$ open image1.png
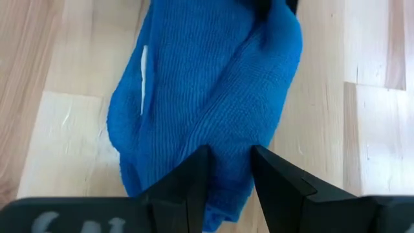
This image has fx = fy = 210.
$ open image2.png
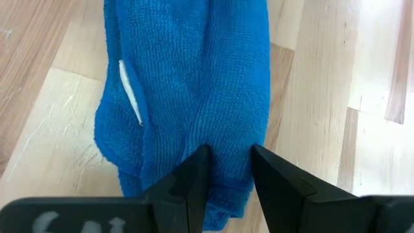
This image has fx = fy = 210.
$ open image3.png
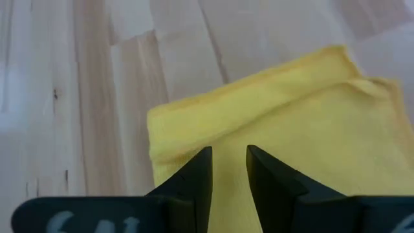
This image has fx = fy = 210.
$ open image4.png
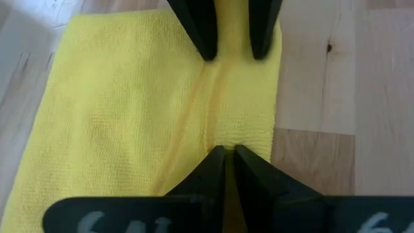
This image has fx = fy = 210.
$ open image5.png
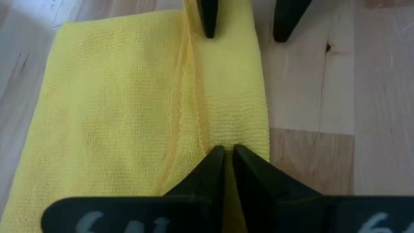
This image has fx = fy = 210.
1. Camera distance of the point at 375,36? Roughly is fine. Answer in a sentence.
Its depth is about 11cm.
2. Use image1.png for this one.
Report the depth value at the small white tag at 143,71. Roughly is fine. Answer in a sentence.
The depth is 12cm.
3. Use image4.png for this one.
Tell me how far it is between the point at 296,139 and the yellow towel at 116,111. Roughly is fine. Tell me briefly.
10cm
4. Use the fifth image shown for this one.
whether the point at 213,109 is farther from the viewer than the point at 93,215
yes
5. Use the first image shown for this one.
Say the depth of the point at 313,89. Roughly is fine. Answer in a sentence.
I'd estimate 13cm.
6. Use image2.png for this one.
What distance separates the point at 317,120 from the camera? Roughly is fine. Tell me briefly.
Roughly 14cm.
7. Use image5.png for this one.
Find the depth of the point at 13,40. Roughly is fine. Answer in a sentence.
That's 18cm.
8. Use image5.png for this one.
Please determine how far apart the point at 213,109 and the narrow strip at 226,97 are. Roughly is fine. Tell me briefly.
Just about 1cm.
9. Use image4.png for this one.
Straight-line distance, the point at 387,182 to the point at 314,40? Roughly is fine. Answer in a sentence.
I'd say 8cm.
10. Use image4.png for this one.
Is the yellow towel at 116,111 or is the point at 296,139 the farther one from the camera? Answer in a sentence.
The yellow towel at 116,111 sits farther back.
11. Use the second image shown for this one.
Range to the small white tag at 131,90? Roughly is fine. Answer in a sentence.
The small white tag at 131,90 sits about 10cm away.
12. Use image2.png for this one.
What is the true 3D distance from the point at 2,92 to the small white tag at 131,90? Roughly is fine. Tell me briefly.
~7cm
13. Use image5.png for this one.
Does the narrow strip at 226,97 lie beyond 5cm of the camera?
yes
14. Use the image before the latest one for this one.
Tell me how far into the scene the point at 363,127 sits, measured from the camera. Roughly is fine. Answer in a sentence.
It's 10cm away.
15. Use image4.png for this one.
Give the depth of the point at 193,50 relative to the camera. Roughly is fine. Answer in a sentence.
It's about 12cm away.
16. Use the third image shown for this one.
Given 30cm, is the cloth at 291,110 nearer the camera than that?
yes
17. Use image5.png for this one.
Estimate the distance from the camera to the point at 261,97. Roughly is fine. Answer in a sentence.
That's 11cm.
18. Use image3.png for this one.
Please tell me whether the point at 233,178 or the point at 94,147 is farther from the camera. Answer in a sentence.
It would be the point at 94,147.
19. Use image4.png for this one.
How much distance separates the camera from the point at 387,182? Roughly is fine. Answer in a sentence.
That's 9cm.
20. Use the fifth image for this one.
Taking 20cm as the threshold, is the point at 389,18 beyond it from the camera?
no
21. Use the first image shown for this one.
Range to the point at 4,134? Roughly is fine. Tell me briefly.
Close to 12cm.
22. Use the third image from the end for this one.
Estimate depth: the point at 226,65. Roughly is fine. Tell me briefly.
Depth: 16cm.
